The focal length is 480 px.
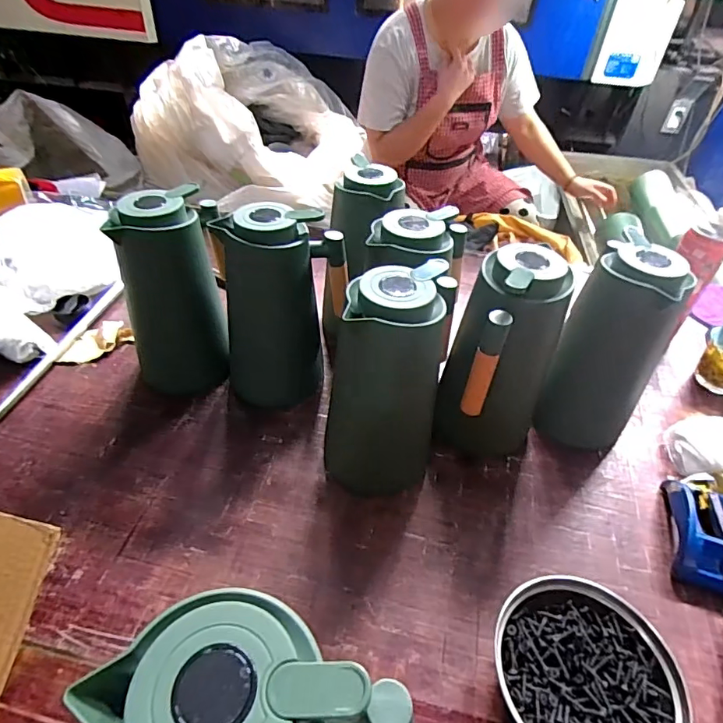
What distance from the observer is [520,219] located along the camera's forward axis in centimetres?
131.0

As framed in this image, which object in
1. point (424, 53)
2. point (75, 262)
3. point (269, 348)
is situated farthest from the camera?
point (424, 53)

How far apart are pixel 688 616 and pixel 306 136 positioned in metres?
1.673

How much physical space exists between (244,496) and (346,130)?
1.457 m

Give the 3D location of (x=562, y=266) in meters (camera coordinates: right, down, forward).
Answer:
(0.210, -0.099, 0.499)

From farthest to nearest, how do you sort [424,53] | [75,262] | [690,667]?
[424,53], [75,262], [690,667]

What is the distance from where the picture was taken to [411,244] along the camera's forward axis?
0.550 meters

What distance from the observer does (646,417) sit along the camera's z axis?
70.1 cm

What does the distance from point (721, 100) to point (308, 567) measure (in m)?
2.343

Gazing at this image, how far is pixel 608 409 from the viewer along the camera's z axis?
62.5cm

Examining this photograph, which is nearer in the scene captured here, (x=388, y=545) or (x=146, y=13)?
(x=388, y=545)

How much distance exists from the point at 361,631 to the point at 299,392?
0.315m

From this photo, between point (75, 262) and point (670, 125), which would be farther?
point (670, 125)

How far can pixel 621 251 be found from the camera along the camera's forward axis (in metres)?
0.541

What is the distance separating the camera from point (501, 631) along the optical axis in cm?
42.1

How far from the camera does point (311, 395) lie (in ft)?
2.217

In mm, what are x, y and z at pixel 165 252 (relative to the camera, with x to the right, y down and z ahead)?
(-231, -128, 563)

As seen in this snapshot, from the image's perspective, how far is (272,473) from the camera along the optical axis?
0.587 metres

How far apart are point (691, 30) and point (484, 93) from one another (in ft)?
3.750

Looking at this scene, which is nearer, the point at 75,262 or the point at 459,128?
the point at 75,262

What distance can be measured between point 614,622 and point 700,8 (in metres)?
2.247

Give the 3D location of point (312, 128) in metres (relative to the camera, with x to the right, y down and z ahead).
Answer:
(-0.171, -0.807, 1.651)

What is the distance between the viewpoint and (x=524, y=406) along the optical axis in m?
0.590
